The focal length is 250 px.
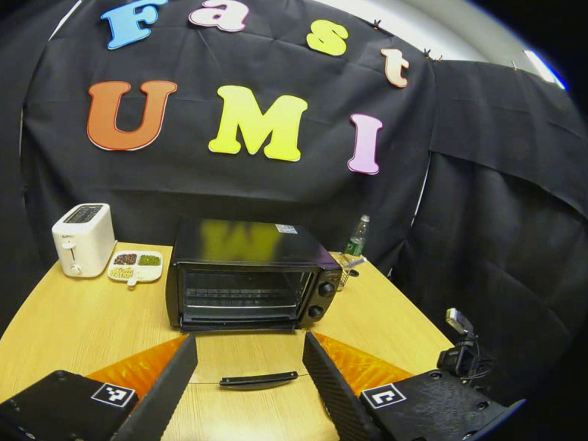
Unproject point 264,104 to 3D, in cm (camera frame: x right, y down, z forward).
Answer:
(-8.1, -42.4, 69.0)

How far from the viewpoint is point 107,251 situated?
50.1cm

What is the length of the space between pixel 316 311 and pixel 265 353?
137 millimetres

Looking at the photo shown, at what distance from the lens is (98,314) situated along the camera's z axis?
334 millimetres

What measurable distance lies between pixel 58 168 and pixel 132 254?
16.76 inches

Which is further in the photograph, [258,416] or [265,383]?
[265,383]

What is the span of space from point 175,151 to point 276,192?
36.2cm

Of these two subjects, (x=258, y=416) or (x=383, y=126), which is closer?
(x=258, y=416)

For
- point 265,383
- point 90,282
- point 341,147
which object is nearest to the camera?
point 265,383

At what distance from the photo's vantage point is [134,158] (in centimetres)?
59.2

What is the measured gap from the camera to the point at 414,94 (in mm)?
863

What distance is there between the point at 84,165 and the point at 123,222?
0.838ft

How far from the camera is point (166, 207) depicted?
68.3 centimetres

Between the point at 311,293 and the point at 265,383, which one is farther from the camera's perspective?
the point at 311,293

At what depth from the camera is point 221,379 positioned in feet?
0.926

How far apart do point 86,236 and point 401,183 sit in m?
1.130

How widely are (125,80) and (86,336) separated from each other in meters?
0.787

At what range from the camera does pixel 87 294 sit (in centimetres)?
36.9

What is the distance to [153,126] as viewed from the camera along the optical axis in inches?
22.93

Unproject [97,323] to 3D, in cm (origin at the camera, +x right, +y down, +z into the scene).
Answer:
(-37.5, 22.4, 31.3)

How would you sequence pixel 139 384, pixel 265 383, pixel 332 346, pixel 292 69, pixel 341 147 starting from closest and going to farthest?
pixel 139 384
pixel 332 346
pixel 265 383
pixel 292 69
pixel 341 147

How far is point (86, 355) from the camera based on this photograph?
233mm

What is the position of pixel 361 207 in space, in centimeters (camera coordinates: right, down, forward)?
(27.7, -6.3, 95.8)
